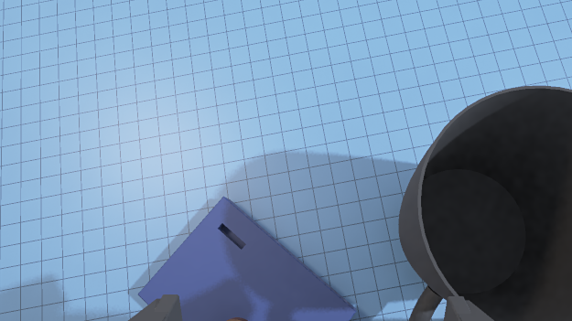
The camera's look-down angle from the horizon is 74°.
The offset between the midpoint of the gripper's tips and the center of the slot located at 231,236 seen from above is 6.5 cm.
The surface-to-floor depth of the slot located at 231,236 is 0.8 cm.
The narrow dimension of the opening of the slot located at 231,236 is 0.4 cm.
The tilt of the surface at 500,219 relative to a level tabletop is 0°.
